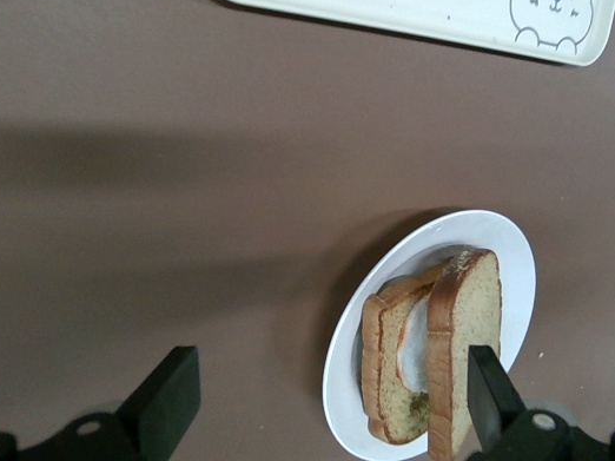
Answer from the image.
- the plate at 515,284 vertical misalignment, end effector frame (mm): down: 53
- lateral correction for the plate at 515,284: right
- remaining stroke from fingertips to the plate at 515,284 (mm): 249
